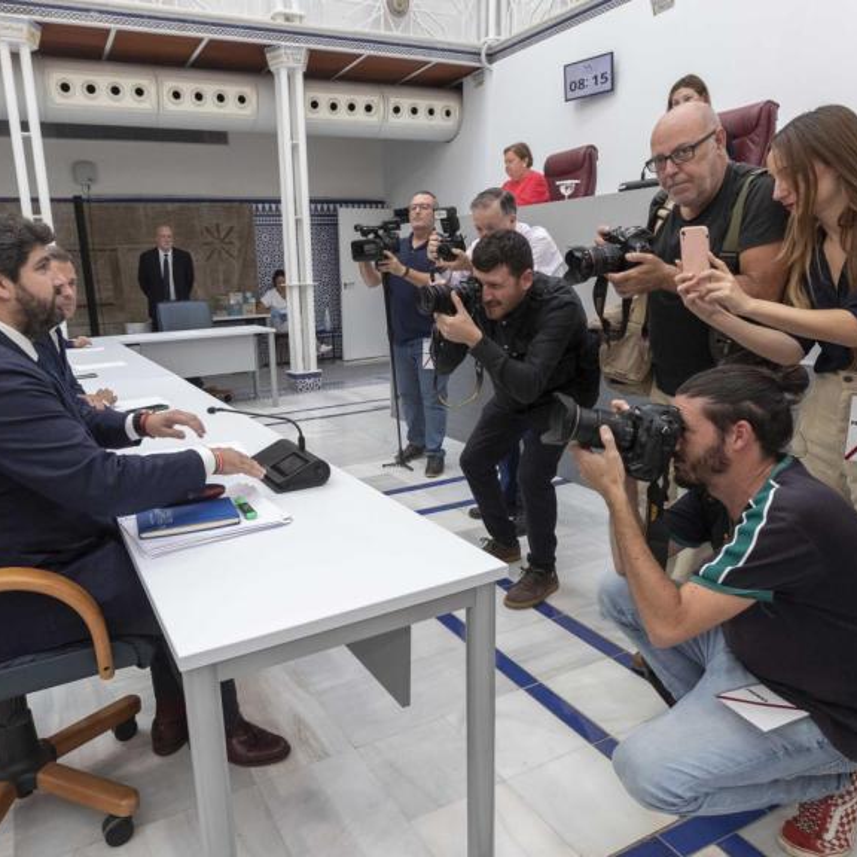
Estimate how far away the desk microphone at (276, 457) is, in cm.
167.2
